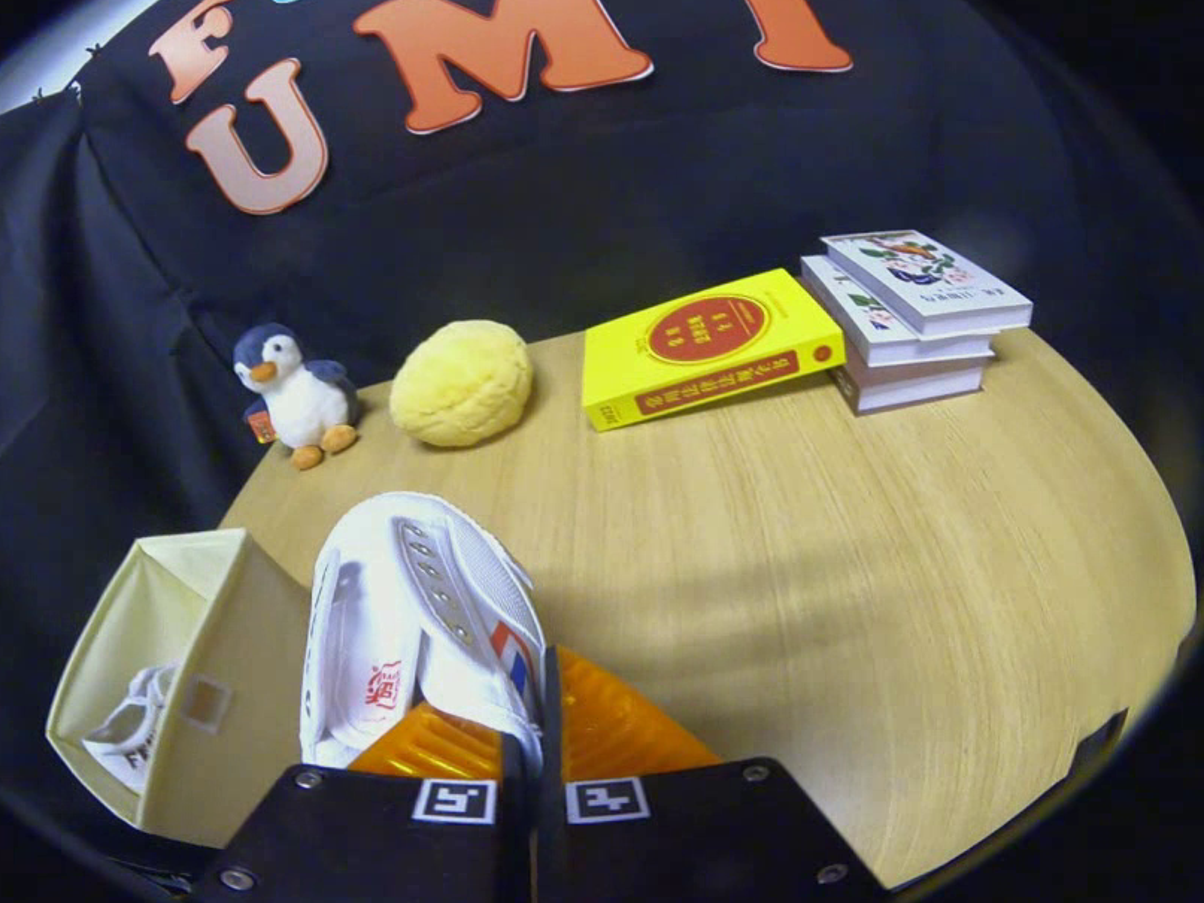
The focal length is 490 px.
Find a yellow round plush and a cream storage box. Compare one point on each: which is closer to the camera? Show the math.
Yellow round plush: pixel (461, 384), depth ≈ 48.5 cm
Cream storage box: pixel (217, 655), depth ≈ 20.6 cm
Compare the depths: 20.6 < 48.5
Answer: cream storage box
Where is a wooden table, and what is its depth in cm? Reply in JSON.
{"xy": [828, 596], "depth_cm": 27.1}
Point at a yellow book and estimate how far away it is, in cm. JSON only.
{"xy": [709, 348], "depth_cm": 44.5}
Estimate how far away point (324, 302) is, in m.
0.79
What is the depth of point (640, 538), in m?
0.37
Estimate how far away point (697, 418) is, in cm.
45.0
